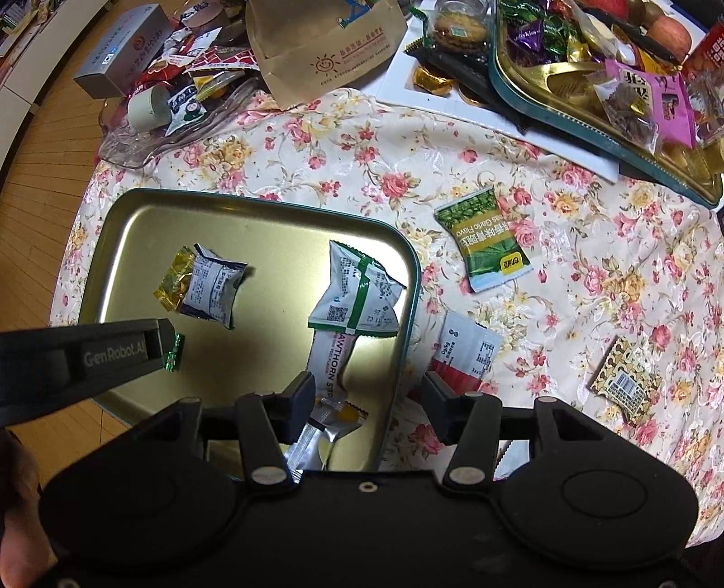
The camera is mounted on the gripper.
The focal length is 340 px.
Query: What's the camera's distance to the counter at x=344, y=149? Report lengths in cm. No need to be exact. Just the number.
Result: 26
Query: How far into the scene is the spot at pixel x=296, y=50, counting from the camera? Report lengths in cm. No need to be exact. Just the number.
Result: 22
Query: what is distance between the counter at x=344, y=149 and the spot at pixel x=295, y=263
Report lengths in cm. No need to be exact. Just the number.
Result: 10
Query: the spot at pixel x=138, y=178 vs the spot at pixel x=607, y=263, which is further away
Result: spot at pixel x=138, y=178
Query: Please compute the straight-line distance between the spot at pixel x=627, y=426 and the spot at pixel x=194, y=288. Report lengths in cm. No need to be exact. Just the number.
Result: 39
